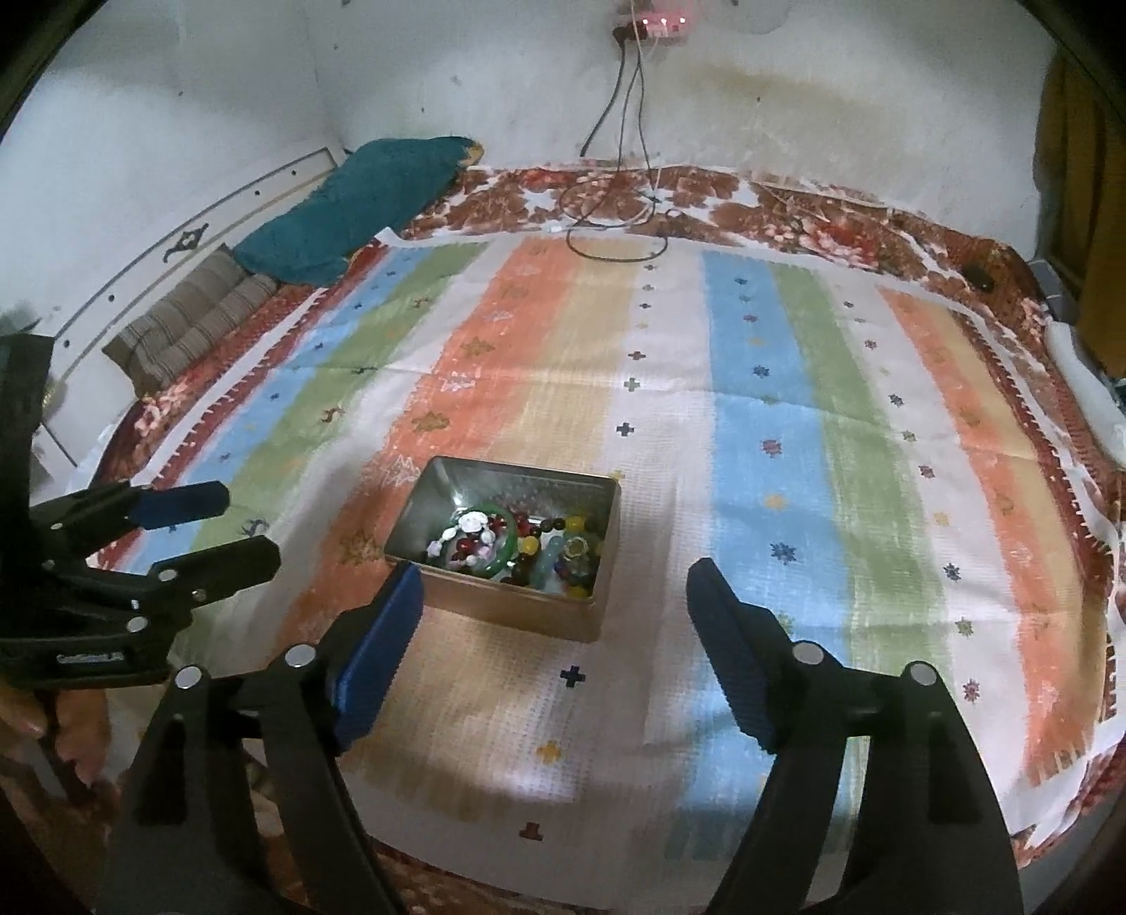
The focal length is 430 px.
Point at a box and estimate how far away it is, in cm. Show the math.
Location: (451, 484)
Edge pixels: (487, 621), (516, 465)
Size in pixels = sqrt((516 - 487)^2 + (621 - 465)^2) = 159 px
Physical size ≈ 10.9 cm
Depth = focal length * physical size / size in pixels = 430 * 10.9 / 159 = 29.5 cm
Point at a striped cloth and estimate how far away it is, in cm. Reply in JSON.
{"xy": [818, 427], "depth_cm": 37.8}
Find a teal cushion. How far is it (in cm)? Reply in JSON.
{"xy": [388, 179], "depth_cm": 79.5}
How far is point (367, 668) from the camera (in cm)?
7.9
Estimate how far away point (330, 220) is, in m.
0.73
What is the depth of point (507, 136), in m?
0.89
